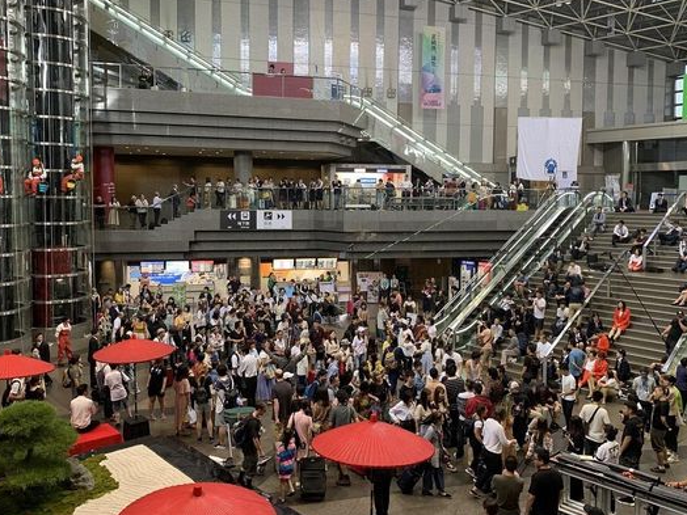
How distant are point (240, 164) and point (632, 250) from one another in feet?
48.7

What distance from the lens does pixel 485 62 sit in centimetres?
3422

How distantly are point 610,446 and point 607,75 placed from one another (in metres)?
32.6

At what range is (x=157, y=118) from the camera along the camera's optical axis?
936 inches

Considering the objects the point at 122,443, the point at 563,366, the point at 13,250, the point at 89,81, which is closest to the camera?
the point at 122,443

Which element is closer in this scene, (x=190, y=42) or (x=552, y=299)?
(x=552, y=299)

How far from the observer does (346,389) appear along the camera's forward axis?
1028 cm

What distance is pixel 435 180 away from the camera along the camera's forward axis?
88.3 ft

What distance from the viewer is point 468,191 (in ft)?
81.8

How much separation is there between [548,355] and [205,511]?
32.6 feet

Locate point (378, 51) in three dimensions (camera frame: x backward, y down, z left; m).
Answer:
(-32.53, -10.17, -1.72)

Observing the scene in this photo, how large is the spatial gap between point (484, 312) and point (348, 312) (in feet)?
17.7

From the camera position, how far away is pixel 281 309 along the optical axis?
19.2m

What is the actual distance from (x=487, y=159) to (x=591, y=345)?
22285 millimetres

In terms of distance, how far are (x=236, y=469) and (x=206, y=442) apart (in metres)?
1.71

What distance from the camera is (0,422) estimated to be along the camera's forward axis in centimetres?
777

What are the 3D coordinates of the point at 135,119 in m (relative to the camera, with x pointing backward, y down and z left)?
(-23.55, -4.91, 7.40)

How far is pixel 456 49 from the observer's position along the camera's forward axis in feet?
110

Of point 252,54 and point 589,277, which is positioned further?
point 252,54

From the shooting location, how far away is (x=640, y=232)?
18.6 m

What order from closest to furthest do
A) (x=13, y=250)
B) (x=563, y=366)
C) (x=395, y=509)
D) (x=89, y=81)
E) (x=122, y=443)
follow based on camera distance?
(x=395, y=509)
(x=122, y=443)
(x=563, y=366)
(x=13, y=250)
(x=89, y=81)

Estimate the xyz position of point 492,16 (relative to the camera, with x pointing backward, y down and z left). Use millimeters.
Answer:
(-33977, -12458, -7686)

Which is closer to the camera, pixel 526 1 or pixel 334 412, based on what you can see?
pixel 334 412
